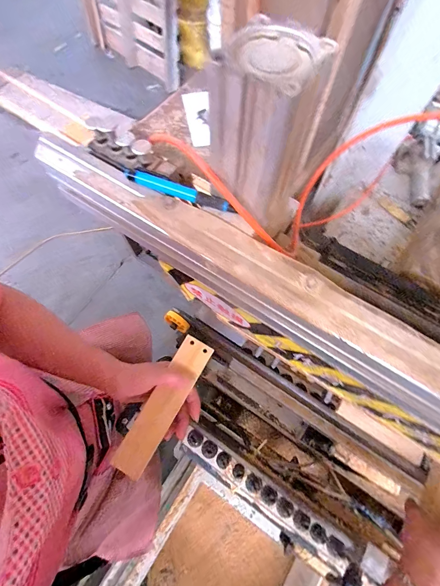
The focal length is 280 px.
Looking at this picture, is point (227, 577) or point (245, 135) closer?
point (245, 135)

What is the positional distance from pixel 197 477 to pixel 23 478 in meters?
0.892

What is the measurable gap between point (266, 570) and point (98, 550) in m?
0.825

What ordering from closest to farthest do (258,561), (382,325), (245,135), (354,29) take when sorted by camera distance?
(245,135) < (382,325) < (354,29) < (258,561)

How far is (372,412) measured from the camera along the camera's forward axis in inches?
13.55

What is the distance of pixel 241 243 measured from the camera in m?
0.262

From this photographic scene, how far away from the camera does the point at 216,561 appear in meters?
1.086

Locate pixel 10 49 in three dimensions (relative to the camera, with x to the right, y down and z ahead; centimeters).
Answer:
(-10.5, -12.2, 13.9)

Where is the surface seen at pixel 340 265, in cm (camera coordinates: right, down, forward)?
(20.9, -4.8, 48.3)

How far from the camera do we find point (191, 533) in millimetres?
1099

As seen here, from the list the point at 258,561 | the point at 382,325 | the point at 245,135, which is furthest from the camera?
the point at 258,561

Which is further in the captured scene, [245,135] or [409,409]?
[409,409]

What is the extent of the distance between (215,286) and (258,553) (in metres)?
1.263

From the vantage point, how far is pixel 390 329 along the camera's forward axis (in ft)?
0.757

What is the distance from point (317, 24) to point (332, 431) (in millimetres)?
778

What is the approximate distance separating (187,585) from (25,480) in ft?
4.273

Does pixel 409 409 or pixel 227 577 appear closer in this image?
pixel 409 409

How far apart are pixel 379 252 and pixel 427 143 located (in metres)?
0.293

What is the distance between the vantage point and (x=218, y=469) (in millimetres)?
513

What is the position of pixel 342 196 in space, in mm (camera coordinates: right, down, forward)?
(332, -264, 756)

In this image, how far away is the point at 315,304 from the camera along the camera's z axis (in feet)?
0.788

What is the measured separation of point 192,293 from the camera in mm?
390

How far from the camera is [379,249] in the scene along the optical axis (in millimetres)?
661
